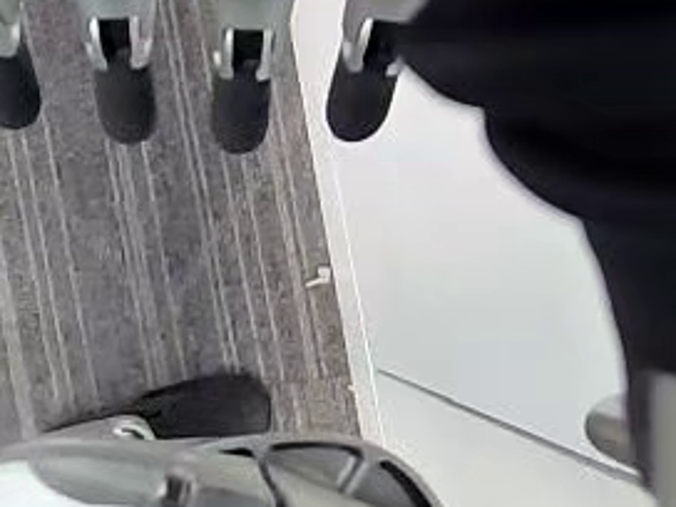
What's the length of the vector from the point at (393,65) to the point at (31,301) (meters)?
The point at (31,301) lies at a distance from the point at (393,65) of about 0.524 m.
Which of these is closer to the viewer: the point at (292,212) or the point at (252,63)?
Between the point at (292,212) and the point at (252,63), the one that comes first in depth is the point at (252,63).
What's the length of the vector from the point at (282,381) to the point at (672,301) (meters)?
The distance from the point at (282,381) to the point at (672,301) is 0.563 m.
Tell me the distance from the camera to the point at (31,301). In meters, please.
The camera sees the point at (31,301) at a depth of 0.594 m.
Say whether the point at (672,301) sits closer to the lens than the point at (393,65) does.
Yes
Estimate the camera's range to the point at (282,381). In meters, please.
The distance from the camera to the point at (282,381) is 0.622 m.
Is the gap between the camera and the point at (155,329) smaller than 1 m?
Yes
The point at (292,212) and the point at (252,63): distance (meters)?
The distance of the point at (292,212) from the point at (252,63) is about 0.467 m.
